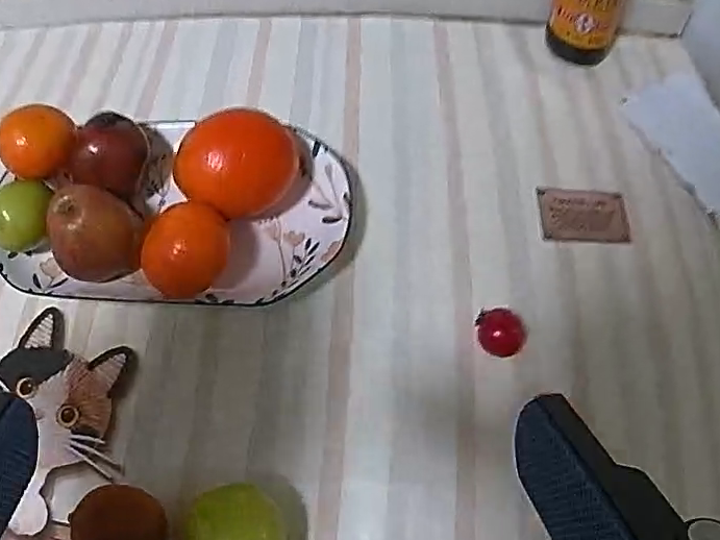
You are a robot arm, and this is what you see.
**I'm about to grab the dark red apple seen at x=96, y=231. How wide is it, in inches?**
2.5 inches

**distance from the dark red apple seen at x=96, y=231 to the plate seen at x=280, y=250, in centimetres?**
12.8 centimetres

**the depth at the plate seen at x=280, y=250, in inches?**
17.8 inches

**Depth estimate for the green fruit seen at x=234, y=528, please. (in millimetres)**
313 millimetres

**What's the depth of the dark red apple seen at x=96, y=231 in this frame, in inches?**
16.2 inches

